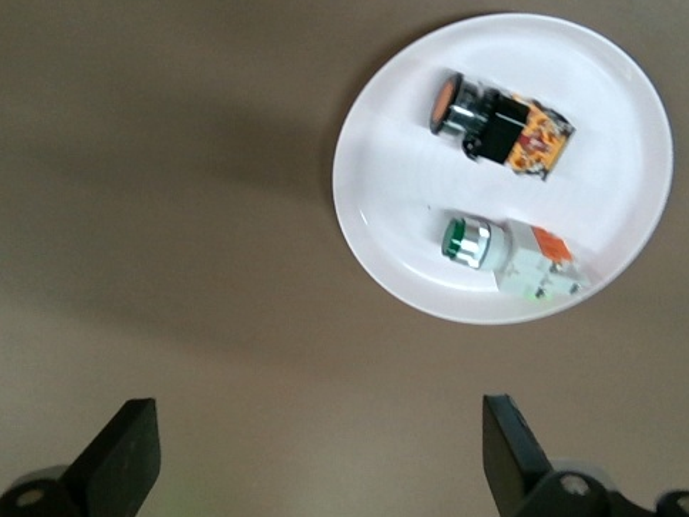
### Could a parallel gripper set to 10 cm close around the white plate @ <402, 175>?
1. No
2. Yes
1

